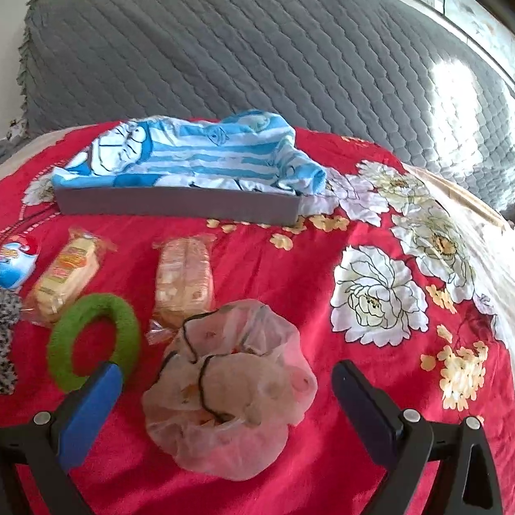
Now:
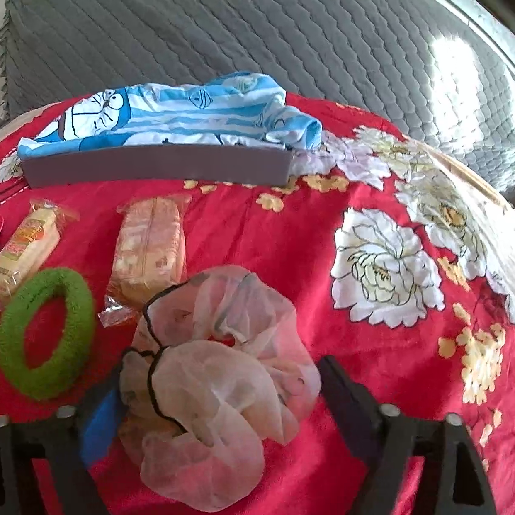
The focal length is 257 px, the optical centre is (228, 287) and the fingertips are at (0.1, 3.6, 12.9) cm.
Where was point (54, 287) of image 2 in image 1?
[101, 310]
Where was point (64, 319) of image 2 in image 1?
[114, 337]
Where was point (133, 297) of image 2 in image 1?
[174, 322]
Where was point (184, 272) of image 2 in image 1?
[213, 301]
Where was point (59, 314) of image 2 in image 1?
[107, 332]
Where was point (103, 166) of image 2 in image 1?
[135, 203]
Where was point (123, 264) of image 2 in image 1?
[165, 295]
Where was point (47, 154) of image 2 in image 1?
[82, 187]
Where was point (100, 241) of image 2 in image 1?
[138, 271]
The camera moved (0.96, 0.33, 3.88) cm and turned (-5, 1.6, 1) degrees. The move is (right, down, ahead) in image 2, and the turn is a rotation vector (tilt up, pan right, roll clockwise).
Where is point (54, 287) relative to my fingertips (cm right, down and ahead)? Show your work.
Match in image 1: (101, 310)
Lens distortion: too large to triangulate
Depth ~ 13.0 cm
Right of the camera ~ -10.6 cm
Down from the camera ~ 0.0 cm
From the fingertips = (right, down, depth) - fingertips = (-10.6, 0.0, 13.0) - (0.1, 3.6, 12.9) = (-10.7, -3.6, 0.1) cm
If I closed now, would that point be between the fingertips? no
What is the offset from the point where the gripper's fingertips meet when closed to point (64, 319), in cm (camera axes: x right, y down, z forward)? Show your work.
Match in image 1: (114, 337)
Lens distortion: too large to triangulate
Depth ~ 12.6 cm
Right of the camera ~ -9.5 cm
Down from the camera ~ 1.8 cm
From the fingertips = (right, down, depth) - fingertips = (-9.5, 1.8, 12.6) - (0.1, 3.6, 12.9) = (-9.6, -1.8, -0.3) cm
If I closed now, would that point be between the fingertips? no
